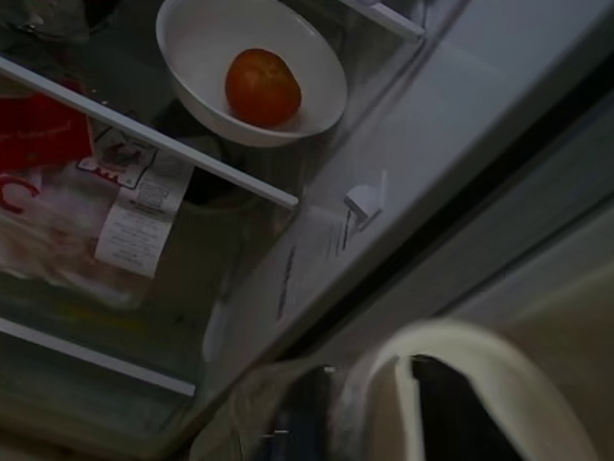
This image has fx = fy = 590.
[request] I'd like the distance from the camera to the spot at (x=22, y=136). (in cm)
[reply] Looks like 51.6 centimetres.
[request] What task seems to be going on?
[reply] Reaching into a fridge, perhaps to get or put away food.
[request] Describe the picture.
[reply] A dim, tilted view into an open fridge shows a white bowl holding a round orange-red fruit or vegetable on one shelf, with packaged food below and a blurry pale curved object in the foreground.
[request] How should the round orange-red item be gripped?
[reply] Grip it gently around its sides so it doesn't get squashed.
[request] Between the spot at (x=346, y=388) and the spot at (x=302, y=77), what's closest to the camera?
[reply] The closer one is the spot at (x=346, y=388).
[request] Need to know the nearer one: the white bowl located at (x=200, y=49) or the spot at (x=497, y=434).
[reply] The spot at (x=497, y=434) sits closer.
